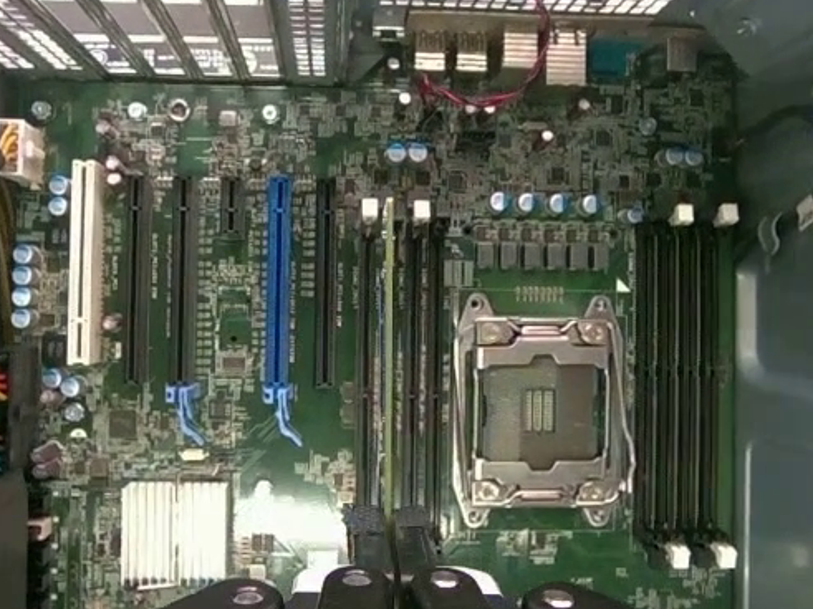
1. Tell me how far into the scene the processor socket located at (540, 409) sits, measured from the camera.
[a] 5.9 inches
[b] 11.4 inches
b
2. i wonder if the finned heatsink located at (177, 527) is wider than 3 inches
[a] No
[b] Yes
a
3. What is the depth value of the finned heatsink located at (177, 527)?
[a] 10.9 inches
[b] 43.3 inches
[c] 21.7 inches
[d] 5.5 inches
a
